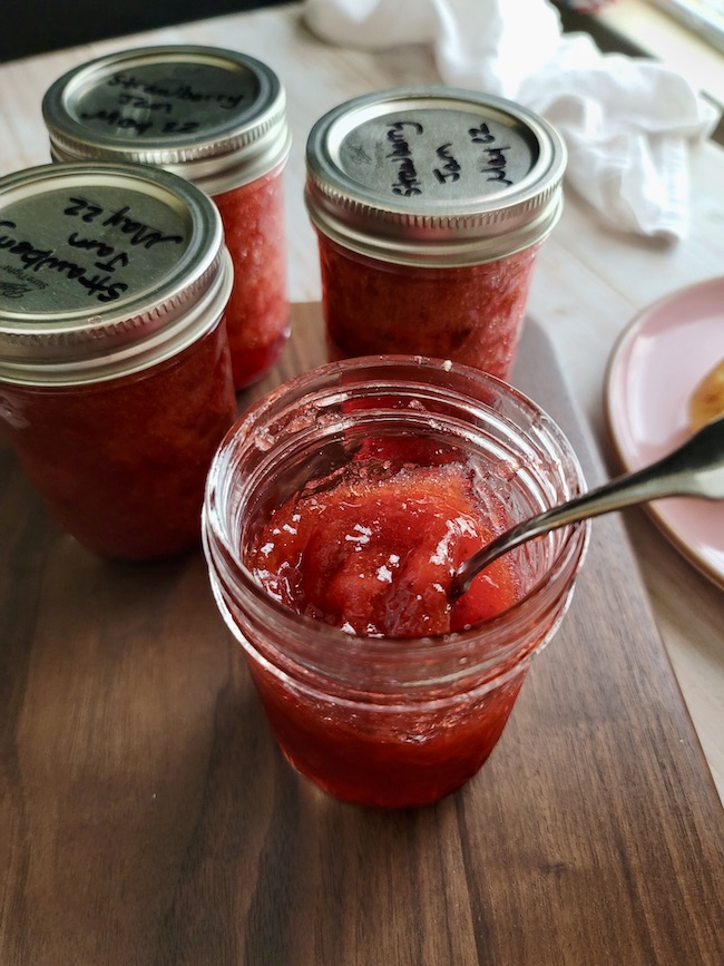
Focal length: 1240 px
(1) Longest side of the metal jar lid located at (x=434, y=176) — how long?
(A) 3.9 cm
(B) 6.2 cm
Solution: (B)
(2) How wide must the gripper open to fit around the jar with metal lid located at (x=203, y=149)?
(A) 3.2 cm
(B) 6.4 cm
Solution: (B)
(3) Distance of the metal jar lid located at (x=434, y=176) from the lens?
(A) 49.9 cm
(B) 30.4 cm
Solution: (B)
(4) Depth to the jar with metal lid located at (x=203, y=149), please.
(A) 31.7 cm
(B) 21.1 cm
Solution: (A)
